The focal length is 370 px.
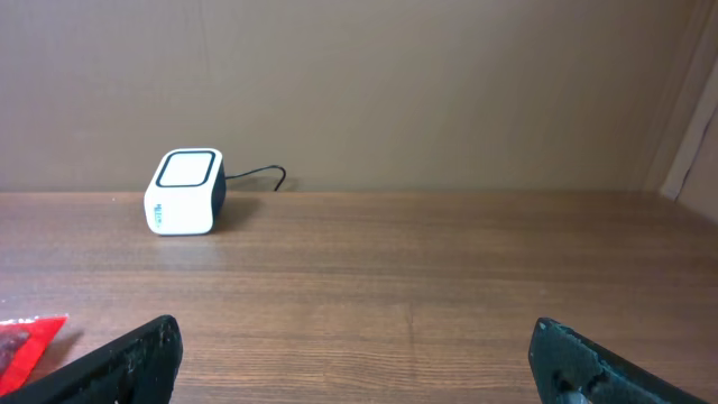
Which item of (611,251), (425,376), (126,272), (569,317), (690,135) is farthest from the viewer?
(690,135)

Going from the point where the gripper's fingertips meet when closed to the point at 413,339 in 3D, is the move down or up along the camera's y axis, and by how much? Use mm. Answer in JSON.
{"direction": "down", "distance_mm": 91}

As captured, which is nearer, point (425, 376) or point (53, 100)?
point (425, 376)

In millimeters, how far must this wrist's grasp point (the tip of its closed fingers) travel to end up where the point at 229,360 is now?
261

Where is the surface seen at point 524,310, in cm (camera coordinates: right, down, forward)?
(17.0, 11.0, 36.3)

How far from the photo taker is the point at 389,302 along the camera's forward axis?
37.4 cm

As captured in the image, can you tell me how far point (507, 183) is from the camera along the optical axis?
25.06 inches

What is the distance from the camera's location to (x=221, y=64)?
55.6cm

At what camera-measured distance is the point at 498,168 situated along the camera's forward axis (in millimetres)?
625

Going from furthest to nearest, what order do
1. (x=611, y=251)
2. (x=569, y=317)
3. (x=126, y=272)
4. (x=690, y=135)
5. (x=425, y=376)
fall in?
(x=690, y=135), (x=611, y=251), (x=126, y=272), (x=569, y=317), (x=425, y=376)

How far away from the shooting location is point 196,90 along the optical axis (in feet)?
1.881

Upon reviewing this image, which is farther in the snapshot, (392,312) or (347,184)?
(347,184)

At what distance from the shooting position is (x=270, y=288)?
0.395 metres

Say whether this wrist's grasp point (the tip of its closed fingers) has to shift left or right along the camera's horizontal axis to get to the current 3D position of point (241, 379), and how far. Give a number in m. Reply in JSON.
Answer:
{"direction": "left", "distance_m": 0.092}

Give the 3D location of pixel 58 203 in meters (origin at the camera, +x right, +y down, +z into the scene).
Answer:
(-0.484, 0.005, 0.587)

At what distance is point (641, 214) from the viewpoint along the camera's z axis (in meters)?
0.549

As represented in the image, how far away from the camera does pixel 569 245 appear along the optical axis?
18.54 inches

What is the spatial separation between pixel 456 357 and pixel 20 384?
347 mm

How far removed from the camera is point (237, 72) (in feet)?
1.841

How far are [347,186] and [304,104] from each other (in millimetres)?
158

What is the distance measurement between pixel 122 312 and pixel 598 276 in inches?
20.26

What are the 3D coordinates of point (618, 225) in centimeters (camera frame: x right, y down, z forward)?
(38.0, 3.5, 52.0)

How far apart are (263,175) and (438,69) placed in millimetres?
338

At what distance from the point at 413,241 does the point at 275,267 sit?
0.589 ft

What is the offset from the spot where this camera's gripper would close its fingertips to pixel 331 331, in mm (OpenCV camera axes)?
(-22, 87, 245)

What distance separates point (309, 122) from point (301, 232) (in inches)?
7.67
